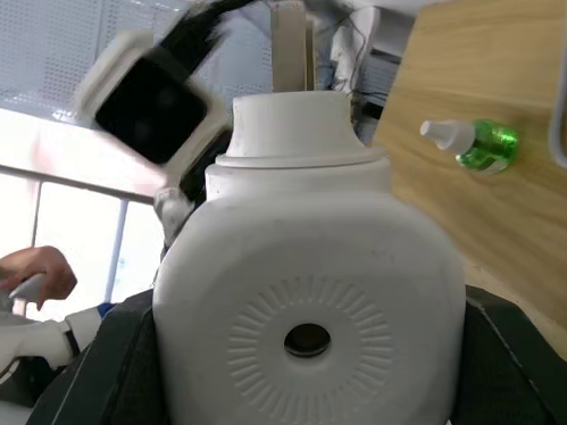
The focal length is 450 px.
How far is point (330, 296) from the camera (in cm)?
7.7
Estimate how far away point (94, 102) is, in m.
0.179
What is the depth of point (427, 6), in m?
0.589
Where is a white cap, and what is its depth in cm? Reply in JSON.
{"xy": [452, 136], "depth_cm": 38.0}
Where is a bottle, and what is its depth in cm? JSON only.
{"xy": [483, 144], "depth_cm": 38.3}
